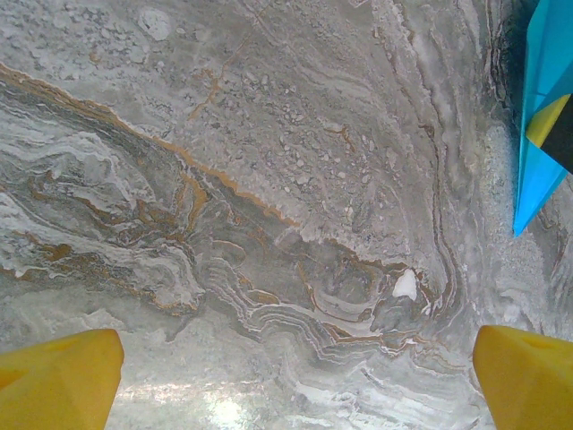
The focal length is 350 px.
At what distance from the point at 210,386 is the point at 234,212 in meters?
0.075

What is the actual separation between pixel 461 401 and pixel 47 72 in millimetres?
307

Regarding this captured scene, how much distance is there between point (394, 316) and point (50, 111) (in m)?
0.190

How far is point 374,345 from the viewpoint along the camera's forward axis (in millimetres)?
199

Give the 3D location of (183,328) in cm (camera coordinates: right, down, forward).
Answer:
(-4.3, 4.5, 14.0)

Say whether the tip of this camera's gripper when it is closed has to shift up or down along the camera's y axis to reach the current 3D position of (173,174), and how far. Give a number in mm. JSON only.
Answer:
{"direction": "up", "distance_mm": 50}

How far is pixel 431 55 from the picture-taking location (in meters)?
0.195

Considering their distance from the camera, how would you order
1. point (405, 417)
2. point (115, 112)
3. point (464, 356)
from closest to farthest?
point (115, 112) < point (405, 417) < point (464, 356)

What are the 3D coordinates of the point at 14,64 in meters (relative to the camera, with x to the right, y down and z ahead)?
(-0.082, -0.045, 0.104)

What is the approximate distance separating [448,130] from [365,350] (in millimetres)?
138

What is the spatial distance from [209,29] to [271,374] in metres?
0.151

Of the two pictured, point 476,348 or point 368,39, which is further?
point 368,39

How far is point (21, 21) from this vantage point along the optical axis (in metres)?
0.103

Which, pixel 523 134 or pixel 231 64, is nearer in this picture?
pixel 231 64

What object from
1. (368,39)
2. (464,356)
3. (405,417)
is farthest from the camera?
(464,356)

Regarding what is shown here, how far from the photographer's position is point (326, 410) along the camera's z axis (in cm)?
18.6

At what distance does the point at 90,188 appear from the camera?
11.8 centimetres

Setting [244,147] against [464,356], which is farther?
[464,356]

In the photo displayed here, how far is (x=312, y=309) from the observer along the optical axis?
0.173 m

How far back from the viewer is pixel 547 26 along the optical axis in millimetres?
221

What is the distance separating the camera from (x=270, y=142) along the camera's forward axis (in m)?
0.150

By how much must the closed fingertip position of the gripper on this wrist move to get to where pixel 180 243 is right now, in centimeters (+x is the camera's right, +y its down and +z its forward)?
(-4.4, -2.4, 4.3)

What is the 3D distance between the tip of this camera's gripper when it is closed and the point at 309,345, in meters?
0.087

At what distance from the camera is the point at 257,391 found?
162mm

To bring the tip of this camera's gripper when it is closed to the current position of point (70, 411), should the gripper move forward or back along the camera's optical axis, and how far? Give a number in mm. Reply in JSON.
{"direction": "back", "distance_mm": 19}

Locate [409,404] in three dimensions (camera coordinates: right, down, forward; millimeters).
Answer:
(76, 121, 223)

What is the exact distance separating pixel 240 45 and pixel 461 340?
23.4 cm
